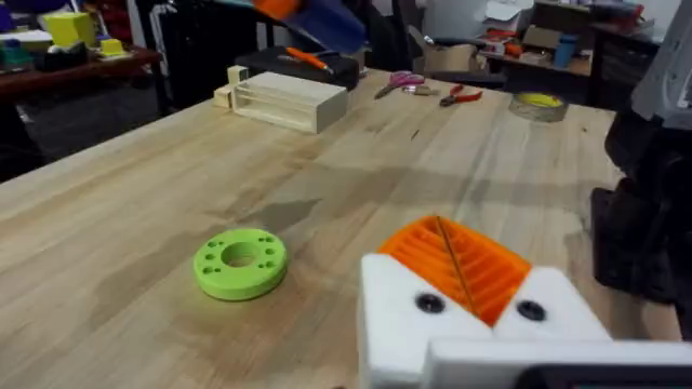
Distance between the pale wooden box located at (288, 99) and pixel (190, 278) please
Measure in centimetres. Answer in a sentence. -> The straight-line distance between the pale wooden box located at (288, 99) and pixel (190, 278) is 39.9 cm.
Distance between pixel (66, 151) and pixel (264, 39) please
Measure in centimetres. Answer in a sentence. -> The straight-line distance between pixel (66, 151) and pixel (264, 39) is 141.3 cm.
Distance between pixel (536, 263) and pixel (52, 340) please
Measure in centimetres. Answer in a sentence. -> The straight-line distance between pixel (536, 263) and pixel (52, 340) is 45.9 cm.
Distance between pixel (159, 75) and pixel (243, 125) please
Measure in centimetres. Answer in a sentence. -> The straight-line distance between pixel (159, 75) and pixel (243, 125) is 231.5 cm.
Of the two, the pale wooden box located at (288, 99) and pixel (159, 75), which one is farther back? Answer in a sentence. -> Given the pale wooden box located at (288, 99) and pixel (159, 75), the farther one from the lens is pixel (159, 75).
Report the depth difference of pixel (190, 278) with respect to pixel (52, 340). Measure in centimetres. Answer in a sentence. -> Along the optical axis, pixel (190, 278) is offset behind pixel (52, 340) by 6.4 cm.
